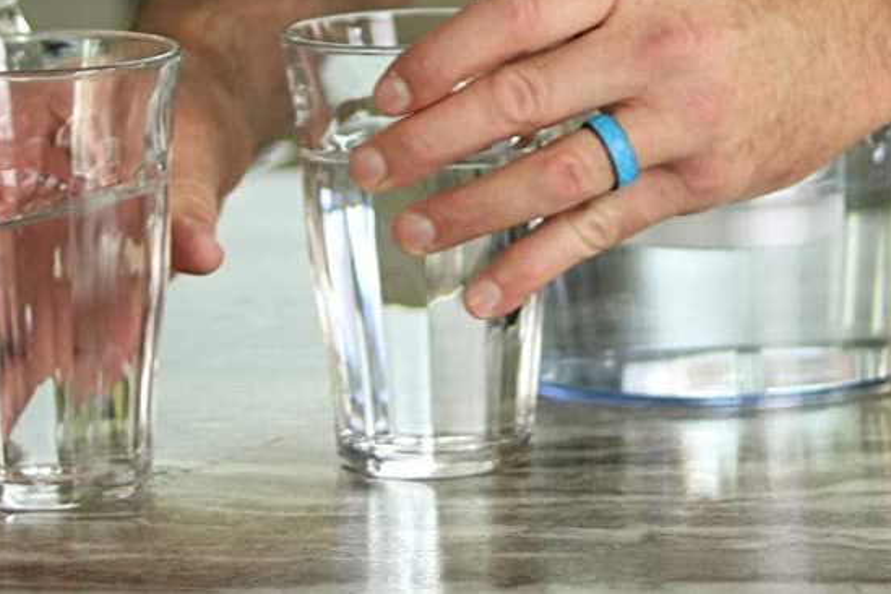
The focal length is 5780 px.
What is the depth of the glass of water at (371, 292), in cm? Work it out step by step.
Edge pixels: (386, 9), (454, 479)
Real span ≈ 12.6 cm
Apparent span = √((454 - 386)² + (479 - 9)²) = 475 px
Depth = focal length × real span / apparent span = 5780 × 12.6 / 475 = 153.3 cm
